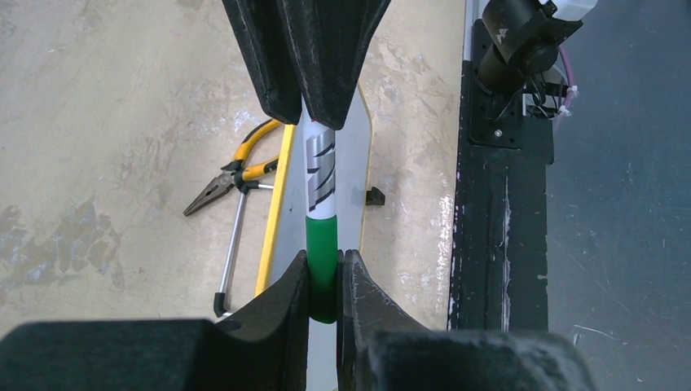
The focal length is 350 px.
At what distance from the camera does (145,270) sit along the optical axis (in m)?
0.390

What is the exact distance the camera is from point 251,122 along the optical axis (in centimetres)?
45.0

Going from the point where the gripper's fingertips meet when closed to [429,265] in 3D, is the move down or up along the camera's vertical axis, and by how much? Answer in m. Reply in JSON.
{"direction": "down", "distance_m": 0.053}

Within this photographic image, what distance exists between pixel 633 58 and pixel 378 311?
62.0cm

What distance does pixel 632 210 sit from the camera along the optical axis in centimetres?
43.1

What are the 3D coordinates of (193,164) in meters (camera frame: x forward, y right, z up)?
(0.430, -0.194, 0.043)

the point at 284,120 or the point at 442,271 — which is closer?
the point at 284,120

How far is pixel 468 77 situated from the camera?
0.479m

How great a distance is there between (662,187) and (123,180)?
2.211 feet

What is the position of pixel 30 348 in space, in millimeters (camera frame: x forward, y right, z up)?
(32, -29, -14)

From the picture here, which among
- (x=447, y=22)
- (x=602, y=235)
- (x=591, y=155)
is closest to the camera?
(x=602, y=235)

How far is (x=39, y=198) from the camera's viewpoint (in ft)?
1.340

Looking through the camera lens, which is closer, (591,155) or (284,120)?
(284,120)

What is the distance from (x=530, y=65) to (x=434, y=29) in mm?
187

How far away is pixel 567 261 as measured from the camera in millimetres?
410

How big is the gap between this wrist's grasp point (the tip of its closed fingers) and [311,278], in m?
0.025

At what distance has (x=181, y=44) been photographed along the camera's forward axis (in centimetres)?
48.0

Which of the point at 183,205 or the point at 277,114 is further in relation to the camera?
the point at 183,205

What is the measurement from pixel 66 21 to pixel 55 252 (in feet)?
1.070

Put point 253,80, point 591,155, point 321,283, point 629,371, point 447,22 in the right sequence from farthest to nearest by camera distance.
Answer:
point 447,22 → point 591,155 → point 629,371 → point 321,283 → point 253,80

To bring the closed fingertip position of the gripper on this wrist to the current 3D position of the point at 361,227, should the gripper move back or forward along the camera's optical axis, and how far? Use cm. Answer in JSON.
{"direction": "forward", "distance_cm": 26.3}

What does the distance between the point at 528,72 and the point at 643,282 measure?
11.03 inches

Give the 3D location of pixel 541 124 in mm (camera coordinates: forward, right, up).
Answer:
(460, 252, 99)

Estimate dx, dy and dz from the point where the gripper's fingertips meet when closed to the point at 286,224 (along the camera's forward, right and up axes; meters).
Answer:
(0.057, -0.030, 0.009)

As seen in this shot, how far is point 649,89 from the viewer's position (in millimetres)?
484

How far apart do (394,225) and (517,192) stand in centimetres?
15.9

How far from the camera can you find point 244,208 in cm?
41.7
